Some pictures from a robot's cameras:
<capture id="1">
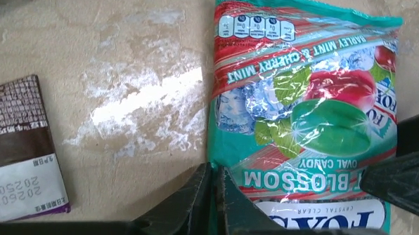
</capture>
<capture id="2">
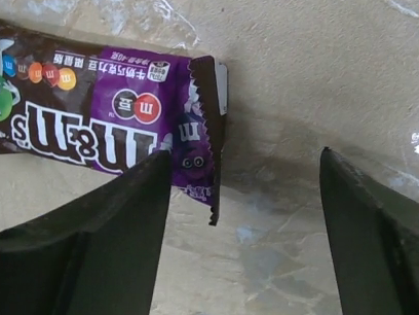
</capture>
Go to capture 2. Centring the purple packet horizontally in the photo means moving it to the right.
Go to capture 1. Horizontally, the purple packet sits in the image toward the left.
